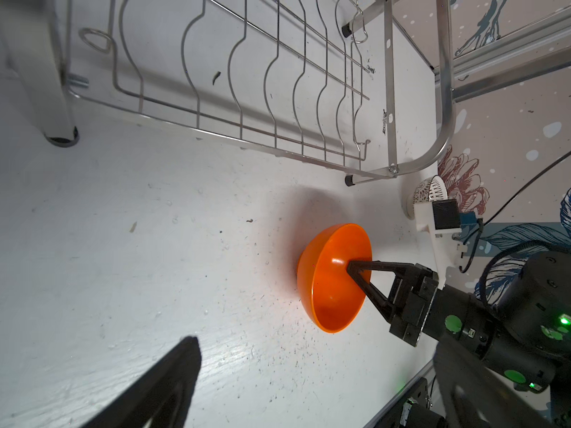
[request] Hey, is the plain orange bowl at x=331, y=277 within 0.4 meters of your fingertips right now?
[reply] Yes.
[request] Quick one: is the dish rack at x=271, y=93 leftward of the tool tip?
[reply] Yes.
[request] The dish rack at x=271, y=93: how far in front of the fingers, along the direction the hand points? Roughly is fine.
[reply] 0.24 meters.
[request] How much should the hand move up or down, in its own frame, to line up with the dish rack at x=271, y=93? Roughly is fine.
[reply] 0.08 meters up.
